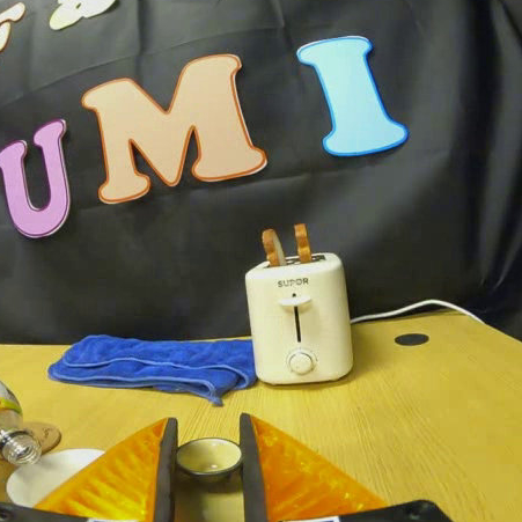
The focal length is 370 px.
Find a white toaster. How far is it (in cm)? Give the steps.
Pixel: (293, 289)
Endpoints: (250, 325), (348, 314)
Apparent size = sqrt((348 - 250)^2 + (325 - 314)^2) = 99 px
Actual size: about 12.0 cm
Distance = focal length * actual size / apparent size = 370 * 12.0 / 99 = 44.8 cm
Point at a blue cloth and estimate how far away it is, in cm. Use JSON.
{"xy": [205, 368], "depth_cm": 47.7}
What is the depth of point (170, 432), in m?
0.134
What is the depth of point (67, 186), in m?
0.853
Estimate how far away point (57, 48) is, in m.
0.879
